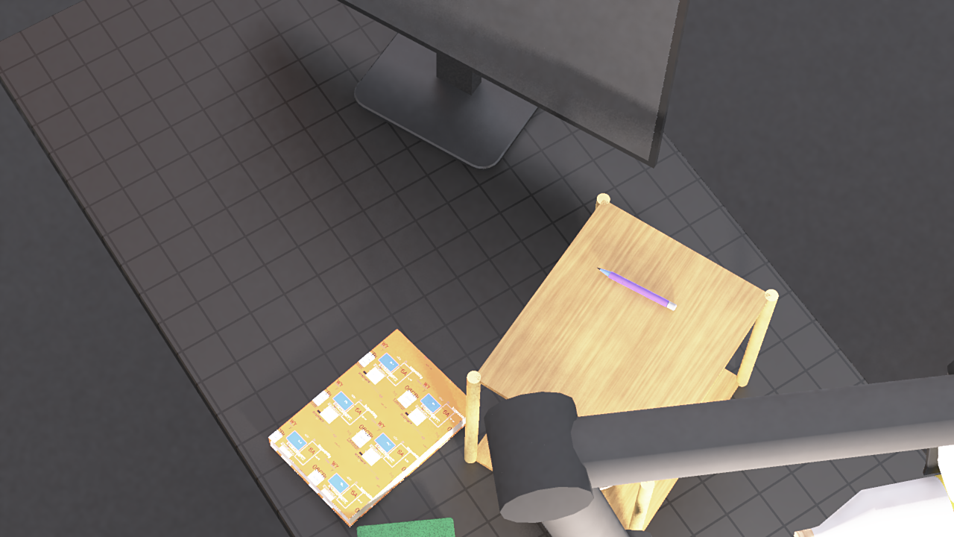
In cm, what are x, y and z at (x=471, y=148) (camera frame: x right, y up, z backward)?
(-0.7, 15.6, -246.4)

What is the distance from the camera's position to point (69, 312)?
3.385 metres

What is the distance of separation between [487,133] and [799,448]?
3.007ft

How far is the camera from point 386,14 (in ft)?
7.997

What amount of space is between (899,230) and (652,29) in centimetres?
149.4

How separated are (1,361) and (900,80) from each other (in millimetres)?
1763

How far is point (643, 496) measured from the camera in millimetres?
2031

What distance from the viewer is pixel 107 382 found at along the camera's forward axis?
332.3 cm

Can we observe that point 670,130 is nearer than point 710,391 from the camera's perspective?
No

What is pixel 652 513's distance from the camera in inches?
88.22

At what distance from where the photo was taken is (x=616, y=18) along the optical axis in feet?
7.074

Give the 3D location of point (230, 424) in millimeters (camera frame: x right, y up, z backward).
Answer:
(-297, -189, -2289)

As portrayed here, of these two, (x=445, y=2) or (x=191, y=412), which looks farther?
(x=191, y=412)

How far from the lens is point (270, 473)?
226.1 cm

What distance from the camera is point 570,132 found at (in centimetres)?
249.1

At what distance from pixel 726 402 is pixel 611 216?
0.524 metres

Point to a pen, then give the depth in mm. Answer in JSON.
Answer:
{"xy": [639, 289], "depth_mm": 2115}

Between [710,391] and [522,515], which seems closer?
[522,515]
